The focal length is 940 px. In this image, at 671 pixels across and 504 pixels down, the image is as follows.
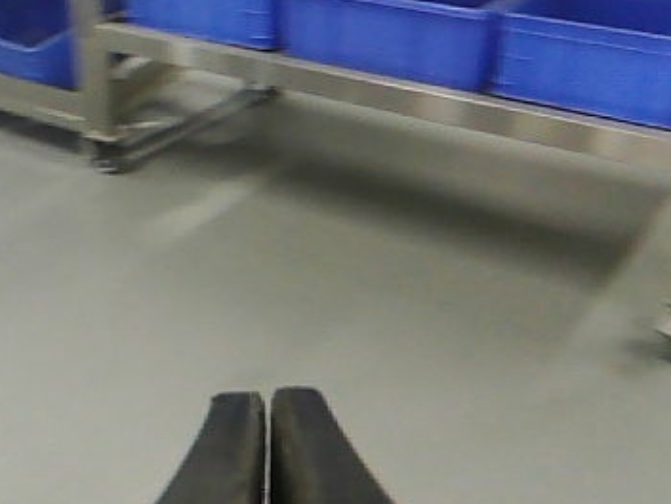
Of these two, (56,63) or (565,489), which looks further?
(56,63)

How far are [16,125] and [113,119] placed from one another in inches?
17.66

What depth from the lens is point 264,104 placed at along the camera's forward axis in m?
2.847

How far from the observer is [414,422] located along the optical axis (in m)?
1.576

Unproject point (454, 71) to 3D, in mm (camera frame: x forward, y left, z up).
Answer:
(1845, -229, 349)

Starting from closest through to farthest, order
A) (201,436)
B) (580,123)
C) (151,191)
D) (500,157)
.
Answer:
1. (201,436)
2. (580,123)
3. (151,191)
4. (500,157)

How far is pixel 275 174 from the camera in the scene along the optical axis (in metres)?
2.410

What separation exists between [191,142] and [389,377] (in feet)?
3.779

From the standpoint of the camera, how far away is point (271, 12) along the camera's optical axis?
6.695ft

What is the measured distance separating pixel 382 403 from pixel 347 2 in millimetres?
816

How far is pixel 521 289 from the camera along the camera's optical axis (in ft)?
6.409

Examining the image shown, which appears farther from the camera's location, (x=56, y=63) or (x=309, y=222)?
(x=56, y=63)

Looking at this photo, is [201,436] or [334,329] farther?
[334,329]

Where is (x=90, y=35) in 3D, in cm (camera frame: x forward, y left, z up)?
(227.6, 60.4, 53.4)

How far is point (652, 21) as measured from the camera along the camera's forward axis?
1.931 metres

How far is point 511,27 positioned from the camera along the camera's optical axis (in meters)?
1.775

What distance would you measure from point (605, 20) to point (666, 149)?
45.0cm

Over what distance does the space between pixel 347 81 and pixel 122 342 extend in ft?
2.273

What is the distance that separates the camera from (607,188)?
238.6cm

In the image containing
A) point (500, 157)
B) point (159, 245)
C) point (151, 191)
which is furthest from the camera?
point (500, 157)

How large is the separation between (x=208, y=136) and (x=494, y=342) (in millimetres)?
1167

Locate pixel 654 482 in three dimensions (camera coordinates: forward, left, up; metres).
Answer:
(1.479, -0.475, -0.345)

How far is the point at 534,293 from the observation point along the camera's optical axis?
1.948 m
